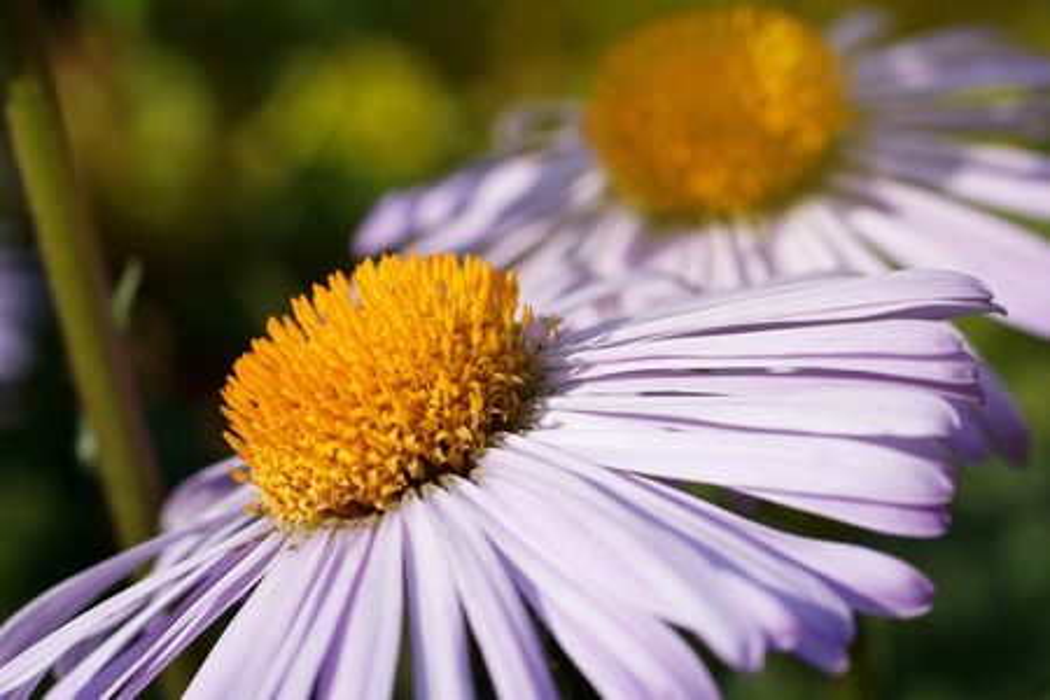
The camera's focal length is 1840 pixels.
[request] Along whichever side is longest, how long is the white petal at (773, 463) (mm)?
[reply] 16
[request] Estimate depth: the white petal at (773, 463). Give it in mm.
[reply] 72
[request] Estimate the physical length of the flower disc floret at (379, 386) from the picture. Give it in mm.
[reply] 15
